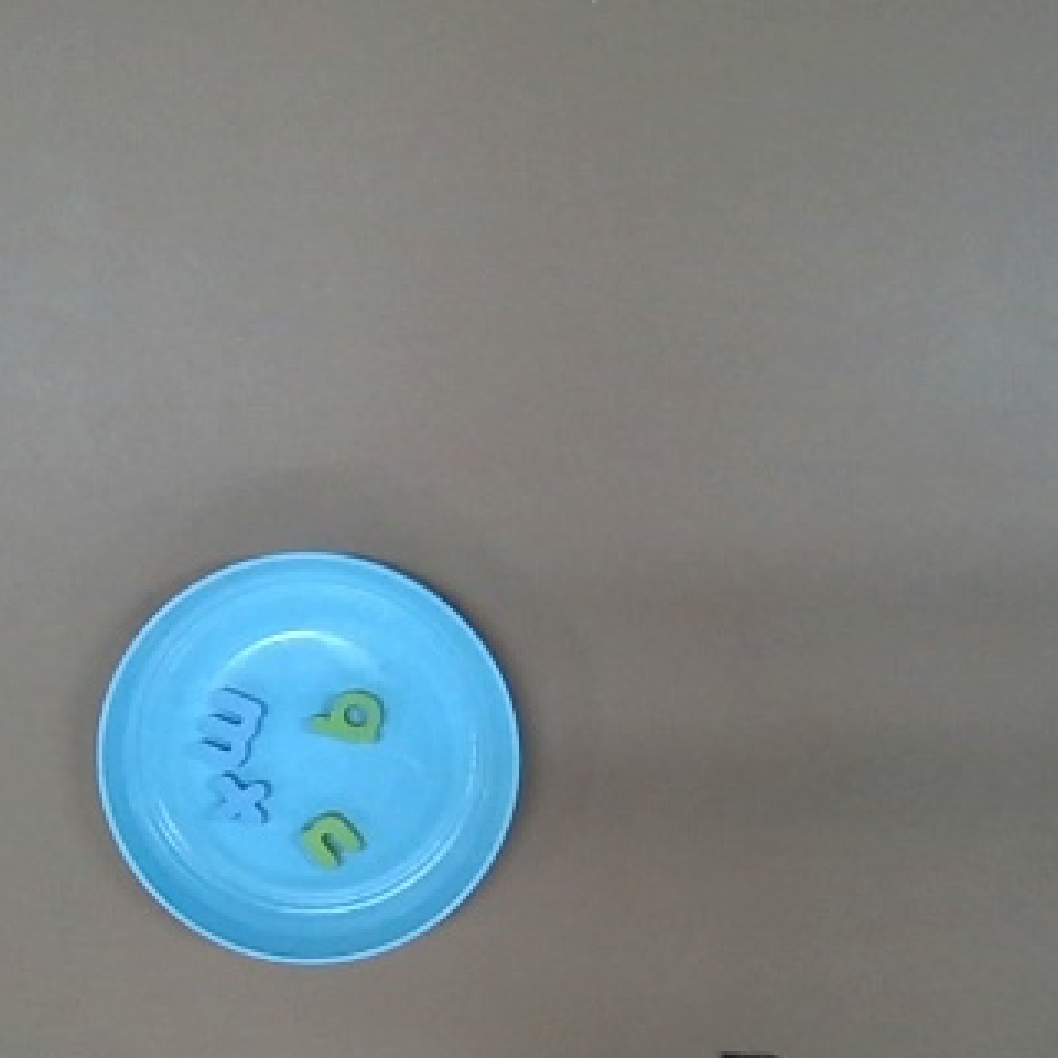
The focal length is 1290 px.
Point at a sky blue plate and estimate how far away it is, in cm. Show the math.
Location: (447, 781)
Edge pixels: (97, 758), (520, 758)
Span in the image = 520 - 97 = 423 px
Actual span ≈ 20.0 cm
Depth = focal length · actual span / span in the image = 1290 · 20.0 / 423 = 61.0 cm
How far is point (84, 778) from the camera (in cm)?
63.3
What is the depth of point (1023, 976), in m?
0.65
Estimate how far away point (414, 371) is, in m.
0.60
